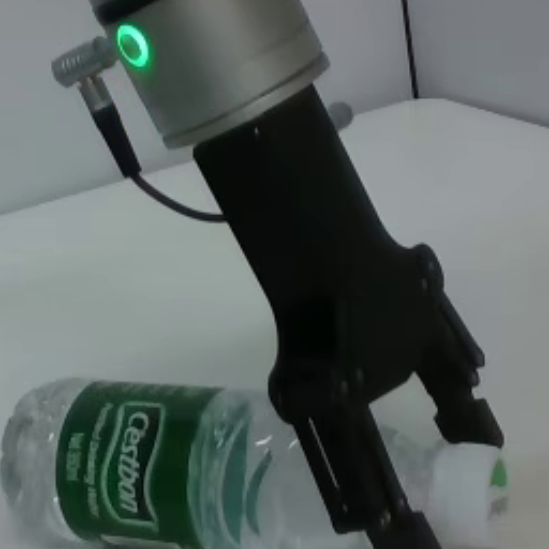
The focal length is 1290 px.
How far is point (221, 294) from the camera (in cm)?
70.5
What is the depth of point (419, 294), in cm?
40.0
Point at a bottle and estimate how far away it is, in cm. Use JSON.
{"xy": [185, 470], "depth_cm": 42.6}
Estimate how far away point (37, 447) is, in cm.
45.8
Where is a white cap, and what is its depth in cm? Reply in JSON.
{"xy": [470, 483], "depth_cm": 40.3}
